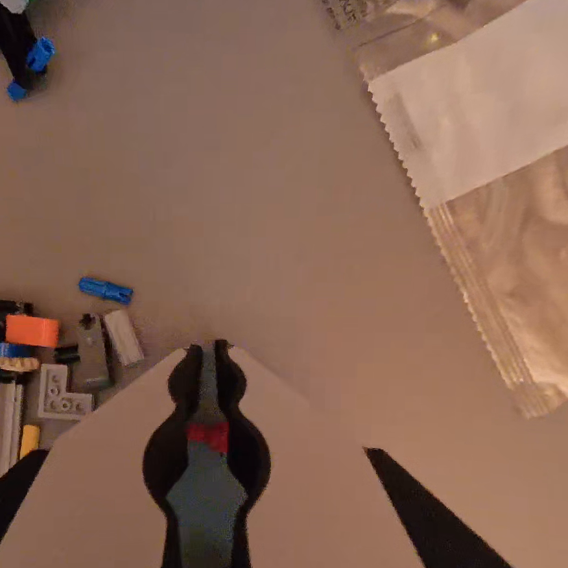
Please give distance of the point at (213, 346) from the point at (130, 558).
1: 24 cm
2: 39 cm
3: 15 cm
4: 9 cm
4: 9 cm
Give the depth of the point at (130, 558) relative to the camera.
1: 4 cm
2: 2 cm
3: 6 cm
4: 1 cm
3: 6 cm
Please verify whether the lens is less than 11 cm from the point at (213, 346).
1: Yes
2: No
2: No
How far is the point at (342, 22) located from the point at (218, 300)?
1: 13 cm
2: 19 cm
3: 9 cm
3: 9 cm
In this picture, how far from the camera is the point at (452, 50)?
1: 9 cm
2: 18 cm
2: 18 cm
